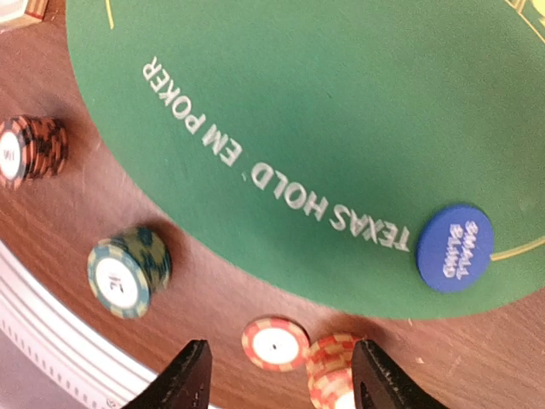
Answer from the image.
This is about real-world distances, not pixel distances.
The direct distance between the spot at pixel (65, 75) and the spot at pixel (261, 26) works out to 13 centimeters.
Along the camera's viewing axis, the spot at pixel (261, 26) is 12 centimeters out.
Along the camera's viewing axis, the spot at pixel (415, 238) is 13 centimeters out.
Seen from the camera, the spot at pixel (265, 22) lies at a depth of 12 centimeters.
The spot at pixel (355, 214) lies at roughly 14 centimeters from the camera.
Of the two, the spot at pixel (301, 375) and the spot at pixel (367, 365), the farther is the spot at pixel (301, 375).
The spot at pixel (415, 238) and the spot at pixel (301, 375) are 11 centimeters apart.
